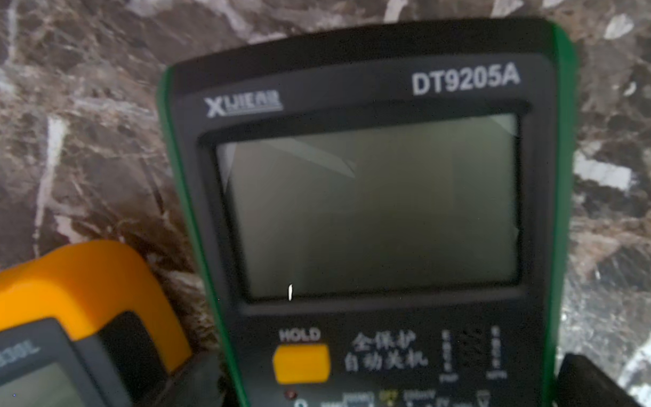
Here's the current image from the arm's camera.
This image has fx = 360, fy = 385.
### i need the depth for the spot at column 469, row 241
74 millimetres

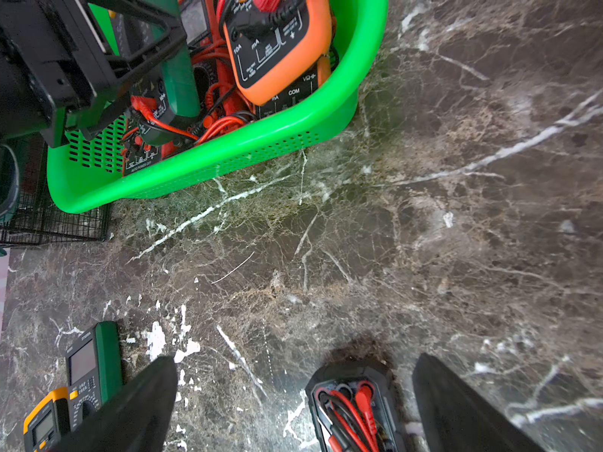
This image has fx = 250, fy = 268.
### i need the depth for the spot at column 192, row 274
303 millimetres

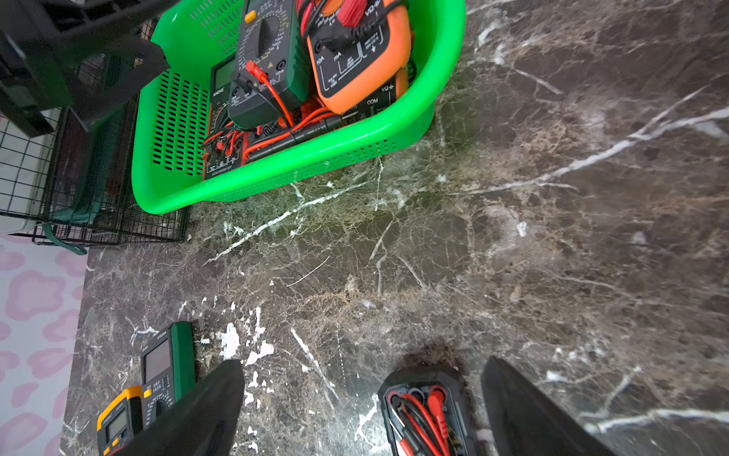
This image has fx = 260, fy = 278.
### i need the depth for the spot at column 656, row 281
166 millimetres

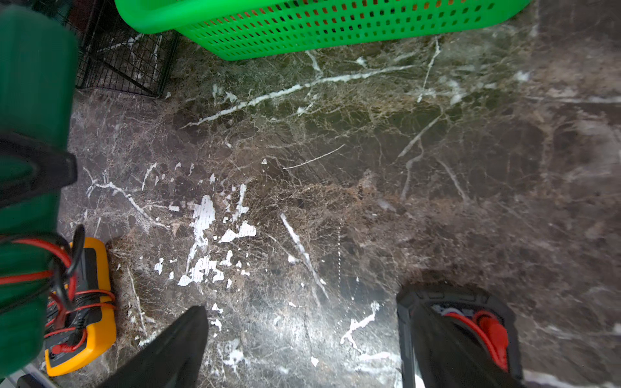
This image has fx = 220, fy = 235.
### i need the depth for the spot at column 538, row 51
161 millimetres

